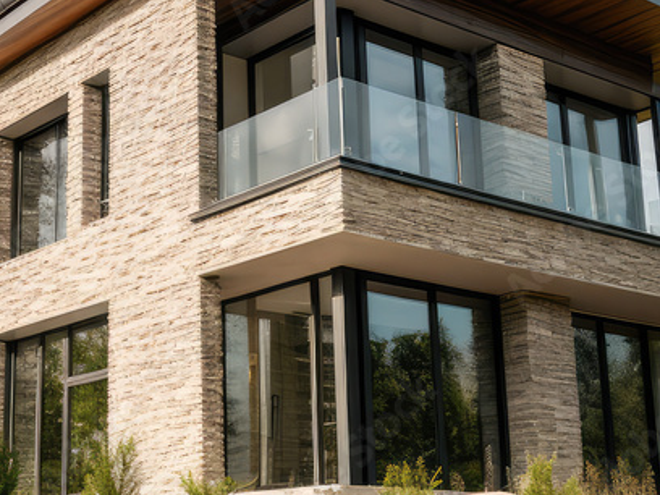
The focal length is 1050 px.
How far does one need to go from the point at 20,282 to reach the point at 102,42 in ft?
13.5

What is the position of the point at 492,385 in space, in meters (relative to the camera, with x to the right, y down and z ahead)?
(2.29, 1.96, 15.52)

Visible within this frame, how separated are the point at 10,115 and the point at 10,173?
3.66ft

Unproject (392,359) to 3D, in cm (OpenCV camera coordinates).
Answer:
(79, 147, 1416)

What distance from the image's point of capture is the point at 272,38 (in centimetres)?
1590

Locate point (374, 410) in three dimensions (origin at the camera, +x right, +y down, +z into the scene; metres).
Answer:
(0.54, 2.05, 13.65)

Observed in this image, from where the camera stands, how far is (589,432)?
1694cm

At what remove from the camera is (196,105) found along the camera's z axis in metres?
13.9

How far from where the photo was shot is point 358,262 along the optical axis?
13613 mm

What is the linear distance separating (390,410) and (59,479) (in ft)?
19.0

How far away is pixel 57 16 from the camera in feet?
52.8

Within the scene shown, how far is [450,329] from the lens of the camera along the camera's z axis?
49.7 ft

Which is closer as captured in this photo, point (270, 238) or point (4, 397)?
point (270, 238)

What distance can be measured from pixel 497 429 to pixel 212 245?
503 cm

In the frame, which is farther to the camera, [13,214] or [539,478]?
[13,214]

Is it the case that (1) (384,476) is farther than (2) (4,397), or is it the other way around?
(2) (4,397)

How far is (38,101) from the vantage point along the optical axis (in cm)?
1696

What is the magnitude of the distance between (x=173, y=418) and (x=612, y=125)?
1021cm

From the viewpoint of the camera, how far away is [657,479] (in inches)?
718

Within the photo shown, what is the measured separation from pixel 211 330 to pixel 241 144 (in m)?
2.46

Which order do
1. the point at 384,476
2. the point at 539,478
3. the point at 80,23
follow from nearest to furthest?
1. the point at 539,478
2. the point at 384,476
3. the point at 80,23

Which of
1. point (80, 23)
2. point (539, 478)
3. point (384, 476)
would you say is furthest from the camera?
point (80, 23)

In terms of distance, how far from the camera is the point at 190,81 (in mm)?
14081
